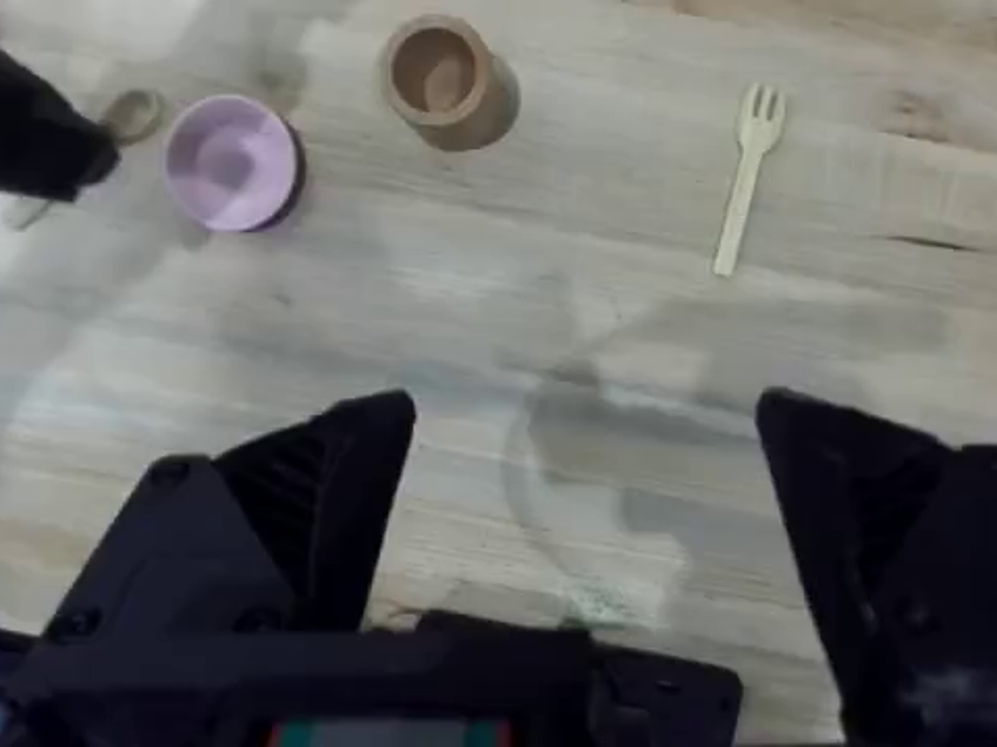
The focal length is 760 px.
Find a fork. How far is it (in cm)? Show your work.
Pixel: (744, 177)
Opposite edges: (729, 276), (768, 85)
Size in the image = √((768 − 729)² + (276 − 85)²) = 195 px
Real size ≈ 11.4 cm
Depth = focal length × real size / size in the image = 760 × 11.4 / 195 = 44.4 cm
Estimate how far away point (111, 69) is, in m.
0.45
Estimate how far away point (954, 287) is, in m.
0.45
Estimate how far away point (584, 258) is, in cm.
45.3
